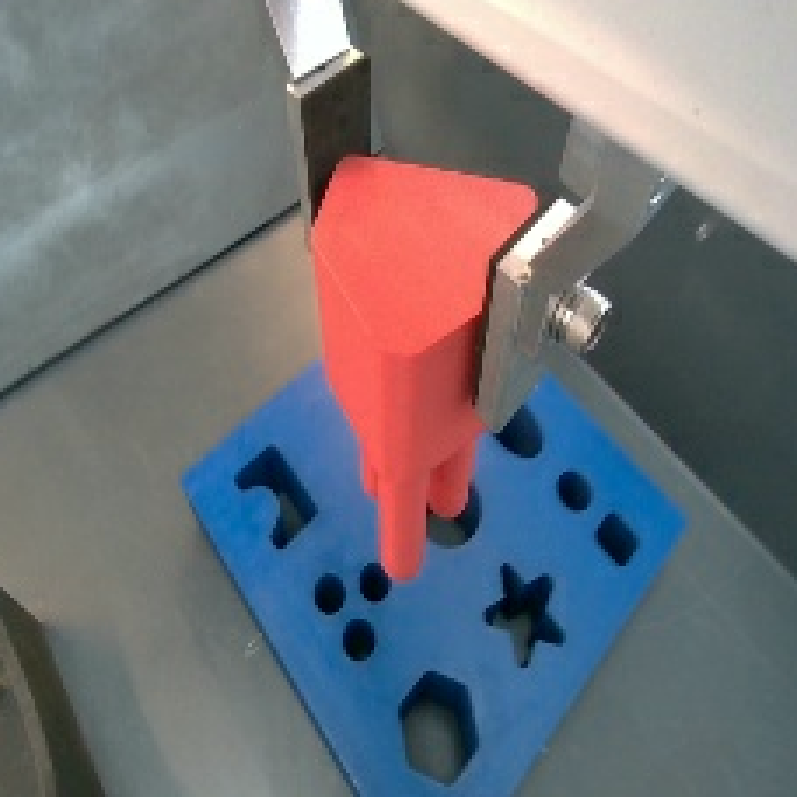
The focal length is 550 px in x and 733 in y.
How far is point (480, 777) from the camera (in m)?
0.275
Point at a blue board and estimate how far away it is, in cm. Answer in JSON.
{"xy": [435, 697], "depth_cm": 32.7}
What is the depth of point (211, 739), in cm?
32.3
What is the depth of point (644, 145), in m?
0.070
